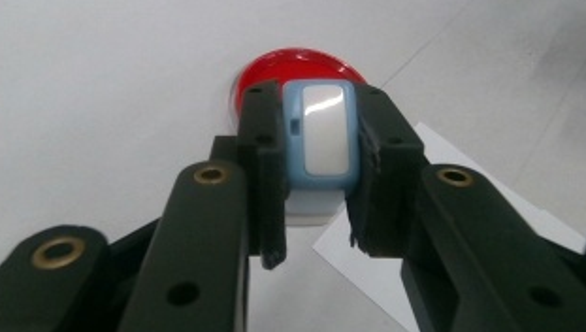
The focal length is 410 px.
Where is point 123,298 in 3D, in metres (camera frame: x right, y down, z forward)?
(-0.027, 0.021, 0.065)

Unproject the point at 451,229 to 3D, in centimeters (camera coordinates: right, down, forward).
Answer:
(2.5, 1.0, 6.6)

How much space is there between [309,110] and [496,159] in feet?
0.583

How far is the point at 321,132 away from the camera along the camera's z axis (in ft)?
0.319

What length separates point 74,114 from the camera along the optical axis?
198 mm

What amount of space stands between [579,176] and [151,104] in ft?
0.808

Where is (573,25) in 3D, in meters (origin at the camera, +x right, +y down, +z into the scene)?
(0.225, -0.113, 0.327)

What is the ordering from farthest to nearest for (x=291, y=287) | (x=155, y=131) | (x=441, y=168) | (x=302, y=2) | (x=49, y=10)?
(x=302, y=2), (x=49, y=10), (x=155, y=131), (x=291, y=287), (x=441, y=168)

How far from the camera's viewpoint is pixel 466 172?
80 mm

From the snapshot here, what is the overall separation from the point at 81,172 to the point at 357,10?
207mm

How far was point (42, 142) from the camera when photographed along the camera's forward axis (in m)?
0.187

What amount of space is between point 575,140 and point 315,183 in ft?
0.774

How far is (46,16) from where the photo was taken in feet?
0.746

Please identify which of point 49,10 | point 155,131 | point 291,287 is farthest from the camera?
point 49,10

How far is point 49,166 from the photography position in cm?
18.2

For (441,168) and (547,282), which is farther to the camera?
(441,168)

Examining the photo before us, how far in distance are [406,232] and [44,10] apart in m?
0.242

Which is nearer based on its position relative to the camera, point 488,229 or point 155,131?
point 488,229

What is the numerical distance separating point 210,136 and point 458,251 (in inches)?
6.35

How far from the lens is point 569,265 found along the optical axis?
2.70 inches

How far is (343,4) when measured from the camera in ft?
0.936

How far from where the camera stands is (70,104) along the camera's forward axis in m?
0.201

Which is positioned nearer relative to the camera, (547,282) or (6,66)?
(547,282)
